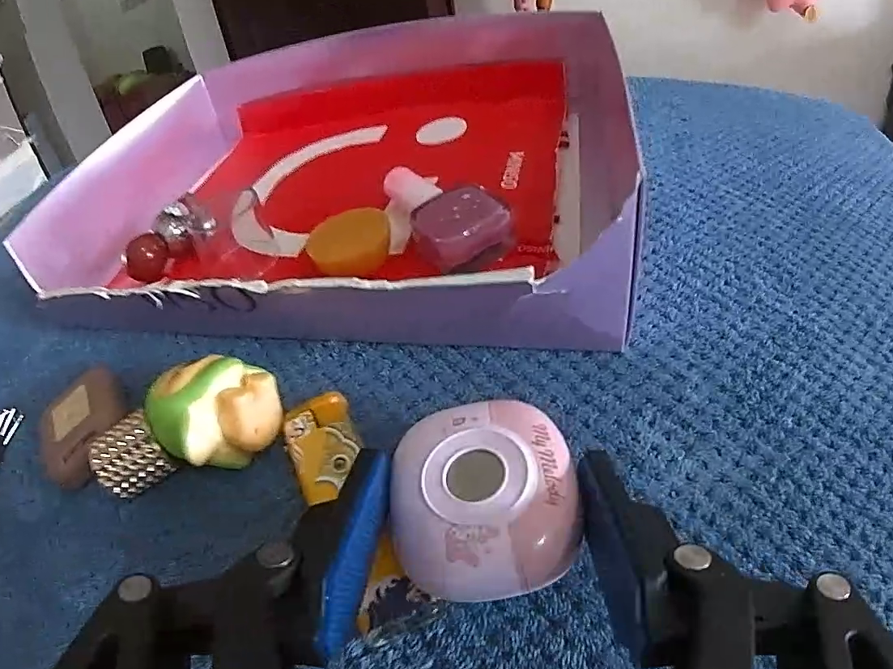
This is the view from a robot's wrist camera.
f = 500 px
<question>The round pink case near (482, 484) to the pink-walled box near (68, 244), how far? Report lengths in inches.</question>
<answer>~11.5 in</answer>
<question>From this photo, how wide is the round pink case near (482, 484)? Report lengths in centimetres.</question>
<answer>~4.4 cm</answer>
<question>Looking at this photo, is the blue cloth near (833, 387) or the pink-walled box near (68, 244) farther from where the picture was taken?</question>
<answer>the pink-walled box</answer>
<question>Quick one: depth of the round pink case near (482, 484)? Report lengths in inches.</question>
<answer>~4.3 in</answer>
